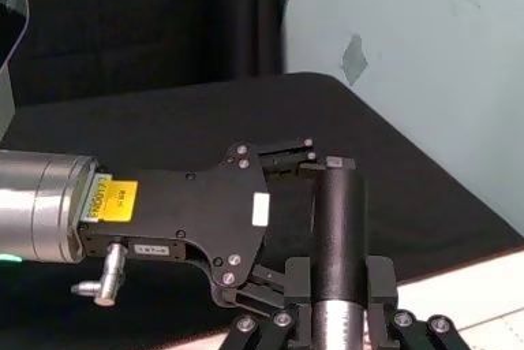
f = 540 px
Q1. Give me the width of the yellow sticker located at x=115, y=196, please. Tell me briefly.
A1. Around 2.2 cm across.

